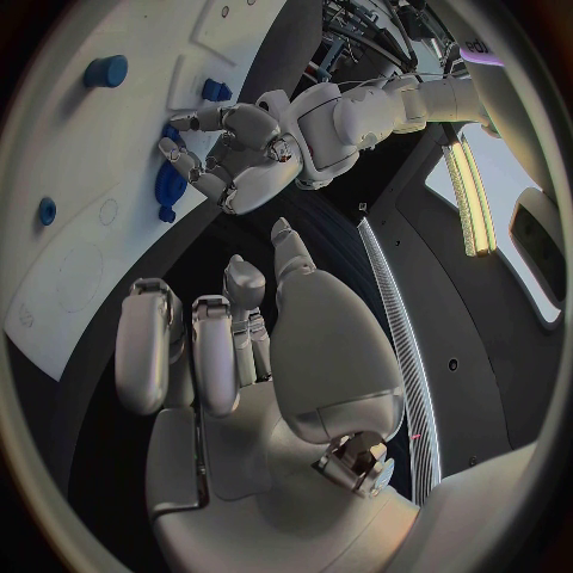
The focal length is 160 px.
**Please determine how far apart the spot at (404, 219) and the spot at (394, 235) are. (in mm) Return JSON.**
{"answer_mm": 266}

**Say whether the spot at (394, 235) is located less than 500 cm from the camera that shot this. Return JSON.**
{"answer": true}

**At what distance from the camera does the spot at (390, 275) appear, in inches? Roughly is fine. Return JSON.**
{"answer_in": 76}

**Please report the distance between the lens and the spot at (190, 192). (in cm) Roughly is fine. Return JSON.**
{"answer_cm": 25}

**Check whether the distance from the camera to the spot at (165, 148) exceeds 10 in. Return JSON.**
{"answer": false}

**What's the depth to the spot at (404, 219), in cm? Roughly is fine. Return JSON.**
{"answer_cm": 193}

